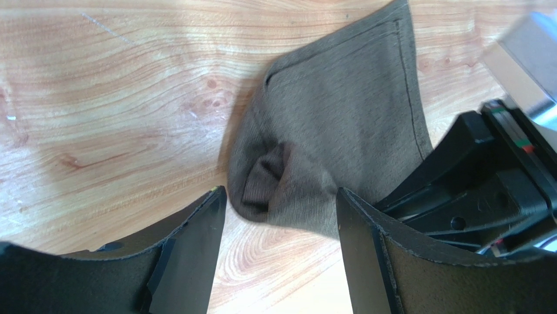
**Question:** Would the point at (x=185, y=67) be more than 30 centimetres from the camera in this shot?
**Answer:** no

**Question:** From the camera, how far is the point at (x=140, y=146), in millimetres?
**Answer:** I'd say 143 millimetres.

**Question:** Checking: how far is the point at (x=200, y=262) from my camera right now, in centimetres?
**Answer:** Depth: 10.3 centimetres.

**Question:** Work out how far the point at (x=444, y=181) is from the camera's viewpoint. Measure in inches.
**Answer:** I'd say 7.0 inches.

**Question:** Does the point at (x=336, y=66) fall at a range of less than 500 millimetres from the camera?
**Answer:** yes

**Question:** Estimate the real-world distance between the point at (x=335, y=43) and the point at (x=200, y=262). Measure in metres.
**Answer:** About 0.178 metres apart.

